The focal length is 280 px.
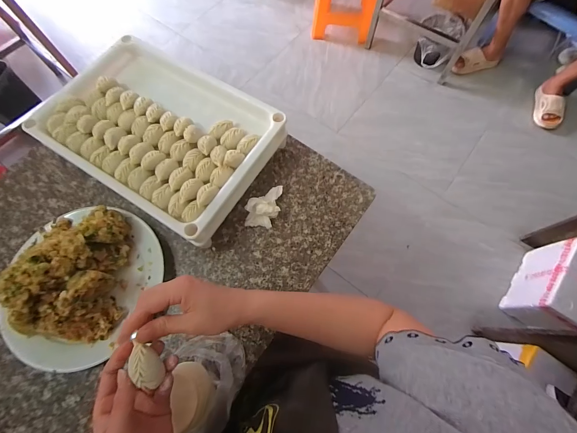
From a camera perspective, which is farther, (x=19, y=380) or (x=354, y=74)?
(x=354, y=74)

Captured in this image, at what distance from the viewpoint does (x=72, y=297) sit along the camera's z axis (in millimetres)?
378

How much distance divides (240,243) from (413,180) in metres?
1.09

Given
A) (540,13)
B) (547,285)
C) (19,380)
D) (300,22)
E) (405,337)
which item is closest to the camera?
(405,337)

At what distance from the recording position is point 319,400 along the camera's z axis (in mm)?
304

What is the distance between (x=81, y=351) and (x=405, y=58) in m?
1.92

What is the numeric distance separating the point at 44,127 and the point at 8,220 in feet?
0.61

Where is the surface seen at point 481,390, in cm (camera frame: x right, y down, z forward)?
(14.1, 12.7, 20.2)

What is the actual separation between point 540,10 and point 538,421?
6.126 ft

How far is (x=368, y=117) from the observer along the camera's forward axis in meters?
1.45

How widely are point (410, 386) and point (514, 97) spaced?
1.79 m

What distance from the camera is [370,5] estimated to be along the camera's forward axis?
4.820ft

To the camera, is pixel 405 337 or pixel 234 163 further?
pixel 234 163

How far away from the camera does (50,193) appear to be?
1.716 ft

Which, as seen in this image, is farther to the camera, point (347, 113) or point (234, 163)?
point (347, 113)

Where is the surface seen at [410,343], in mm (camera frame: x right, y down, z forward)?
(128, 132, 289)

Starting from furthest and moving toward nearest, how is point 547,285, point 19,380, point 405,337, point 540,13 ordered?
point 540,13 → point 547,285 → point 19,380 → point 405,337

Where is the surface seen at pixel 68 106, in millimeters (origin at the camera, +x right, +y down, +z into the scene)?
(-392, -196, 493)

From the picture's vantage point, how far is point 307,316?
0.34m

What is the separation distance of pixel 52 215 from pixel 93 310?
226 mm

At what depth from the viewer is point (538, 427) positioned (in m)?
0.17

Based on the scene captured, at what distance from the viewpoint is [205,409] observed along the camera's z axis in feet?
1.18

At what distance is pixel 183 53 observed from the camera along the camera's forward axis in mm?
1622
